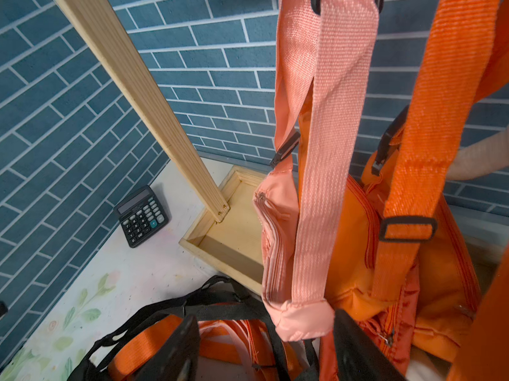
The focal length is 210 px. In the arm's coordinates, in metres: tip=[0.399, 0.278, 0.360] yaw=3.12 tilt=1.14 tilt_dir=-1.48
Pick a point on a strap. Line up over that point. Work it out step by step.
Strap: at (462, 35)
Going straight down, the gripper lands at: (306, 359)
Gap right in the picture: about 0.098 m
Gap up in the picture: about 0.087 m
Picture right, in the arm's axes = (cos(yaw), sin(yaw)) = (cos(3.12), sin(3.12)) = (-1.000, 0.022)
Picture up, in the arm's axes = (-sin(yaw), cos(yaw)) = (-0.022, -1.000)
Move = gap right * picture right + gap up * picture up = 0.098 * (-1.000, 0.022) + 0.087 * (-0.022, -1.000) = (-0.100, -0.085) m
New position = tip + move = (0.399, 0.278) + (-0.100, -0.085) = (0.299, 0.193) m
Distance to move = sqrt((-0.100)^2 + (-0.085)^2) = 0.131 m
Lined up before the move (within 0.02 m)? 0.131 >= 0.02, so no
